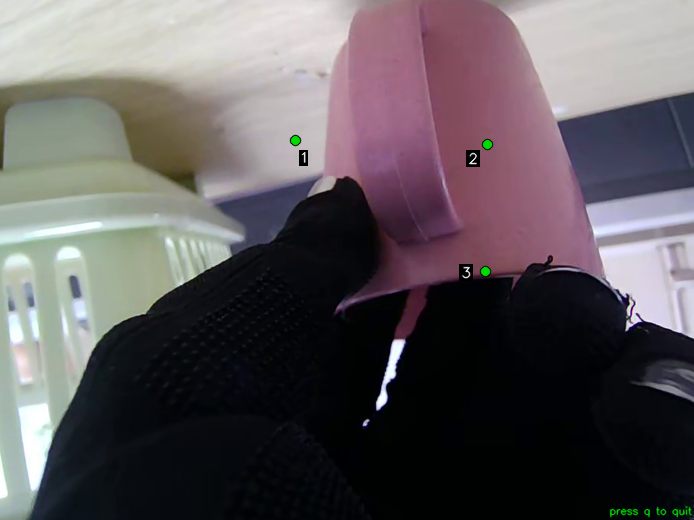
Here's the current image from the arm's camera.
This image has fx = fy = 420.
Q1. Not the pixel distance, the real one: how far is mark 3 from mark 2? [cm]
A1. 3.5

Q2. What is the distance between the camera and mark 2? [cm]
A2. 11.0

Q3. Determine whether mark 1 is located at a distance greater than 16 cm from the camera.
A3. Yes.

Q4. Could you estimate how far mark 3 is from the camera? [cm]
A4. 10.3

